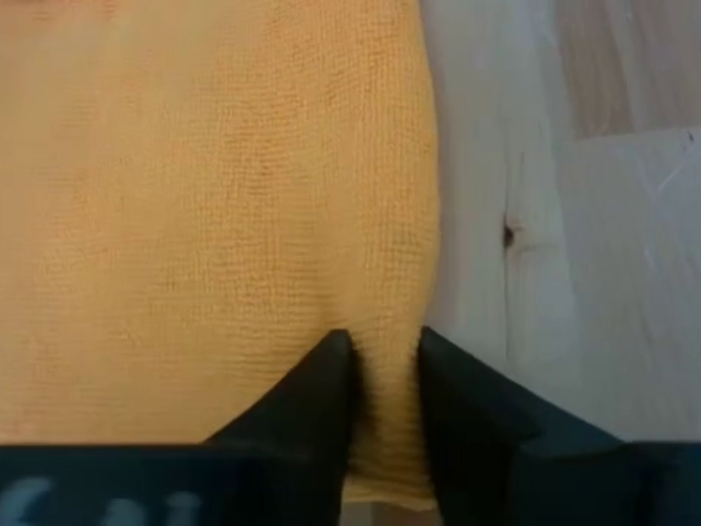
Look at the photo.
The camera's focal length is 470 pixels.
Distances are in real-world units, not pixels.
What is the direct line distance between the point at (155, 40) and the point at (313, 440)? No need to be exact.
13 centimetres.
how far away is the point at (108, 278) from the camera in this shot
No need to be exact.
12 centimetres.
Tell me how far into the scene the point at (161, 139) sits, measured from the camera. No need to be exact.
13 centimetres.
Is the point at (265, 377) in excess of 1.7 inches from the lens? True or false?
True.
